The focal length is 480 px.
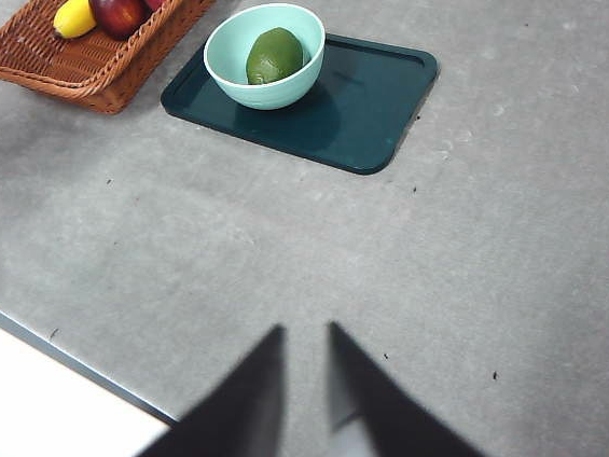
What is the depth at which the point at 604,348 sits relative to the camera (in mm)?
334

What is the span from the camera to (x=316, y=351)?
1.195 ft

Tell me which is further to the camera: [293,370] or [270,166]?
[270,166]

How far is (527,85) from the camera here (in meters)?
0.467

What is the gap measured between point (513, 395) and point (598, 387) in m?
0.055

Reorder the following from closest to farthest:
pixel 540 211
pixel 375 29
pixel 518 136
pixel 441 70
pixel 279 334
pixel 279 334 < pixel 540 211 < pixel 518 136 < pixel 441 70 < pixel 375 29

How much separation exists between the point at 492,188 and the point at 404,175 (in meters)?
0.074

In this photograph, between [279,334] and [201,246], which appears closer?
[279,334]

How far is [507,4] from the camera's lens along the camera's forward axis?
53.2 centimetres

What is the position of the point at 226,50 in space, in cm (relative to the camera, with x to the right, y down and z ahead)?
(-7.7, -17.7, 48.1)

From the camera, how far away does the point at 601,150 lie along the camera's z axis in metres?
0.417

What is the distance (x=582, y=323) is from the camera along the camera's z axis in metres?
0.345

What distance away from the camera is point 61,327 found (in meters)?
0.409

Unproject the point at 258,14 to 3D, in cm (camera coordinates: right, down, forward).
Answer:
(-4.7, -21.6, 48.9)

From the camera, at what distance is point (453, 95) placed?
0.475 meters

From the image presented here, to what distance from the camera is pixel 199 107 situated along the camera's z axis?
51.8 centimetres

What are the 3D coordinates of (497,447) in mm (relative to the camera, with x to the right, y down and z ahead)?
(123, 140, 313)

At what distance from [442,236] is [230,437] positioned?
13.67 inches

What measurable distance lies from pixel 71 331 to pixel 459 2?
1.703 feet

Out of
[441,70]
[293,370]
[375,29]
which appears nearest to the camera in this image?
[293,370]

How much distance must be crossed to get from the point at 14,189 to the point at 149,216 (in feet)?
0.531

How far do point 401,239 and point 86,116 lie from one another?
0.376m

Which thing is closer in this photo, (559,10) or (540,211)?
(540,211)
